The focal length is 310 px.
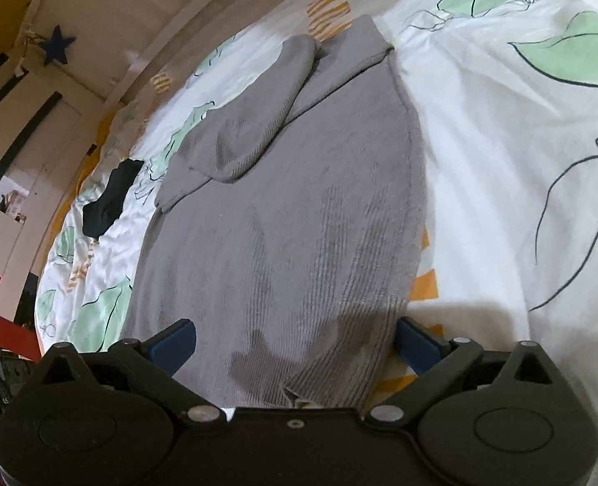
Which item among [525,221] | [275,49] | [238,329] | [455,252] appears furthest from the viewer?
[275,49]

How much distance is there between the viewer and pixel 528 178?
12.9cm

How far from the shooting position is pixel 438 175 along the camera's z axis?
17.5 centimetres

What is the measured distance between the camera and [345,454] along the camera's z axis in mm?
45

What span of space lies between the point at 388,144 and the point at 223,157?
232mm

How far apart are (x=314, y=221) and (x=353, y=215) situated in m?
0.033

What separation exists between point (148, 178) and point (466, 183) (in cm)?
69.8

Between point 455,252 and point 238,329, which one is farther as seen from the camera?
point 238,329

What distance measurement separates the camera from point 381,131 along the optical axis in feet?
0.729

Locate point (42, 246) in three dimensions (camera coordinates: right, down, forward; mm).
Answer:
(-1056, 4, 955)

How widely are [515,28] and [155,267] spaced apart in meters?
0.482

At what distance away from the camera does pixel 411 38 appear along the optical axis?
268mm

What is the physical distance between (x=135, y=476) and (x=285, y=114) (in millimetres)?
351

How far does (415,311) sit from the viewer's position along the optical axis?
0.154 meters

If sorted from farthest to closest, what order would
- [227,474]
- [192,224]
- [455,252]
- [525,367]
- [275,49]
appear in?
[275,49]
[192,224]
[455,252]
[525,367]
[227,474]

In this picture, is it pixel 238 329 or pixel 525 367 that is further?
pixel 238 329

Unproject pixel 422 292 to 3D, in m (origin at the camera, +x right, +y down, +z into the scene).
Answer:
(0.066, 0.026, 0.155)

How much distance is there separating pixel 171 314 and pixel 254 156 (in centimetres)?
19.3

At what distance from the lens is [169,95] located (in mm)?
1042

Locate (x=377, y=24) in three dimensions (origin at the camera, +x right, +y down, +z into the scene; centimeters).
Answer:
(10.5, -29.6, 33.4)

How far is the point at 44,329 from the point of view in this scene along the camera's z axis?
2.129 ft

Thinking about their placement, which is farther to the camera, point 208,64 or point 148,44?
point 148,44

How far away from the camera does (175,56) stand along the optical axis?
1.154 m
